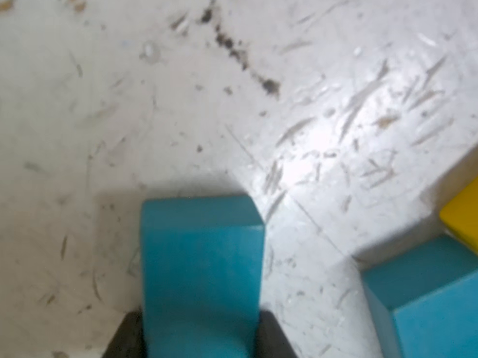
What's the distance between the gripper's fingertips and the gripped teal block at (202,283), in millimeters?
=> 25 millimeters
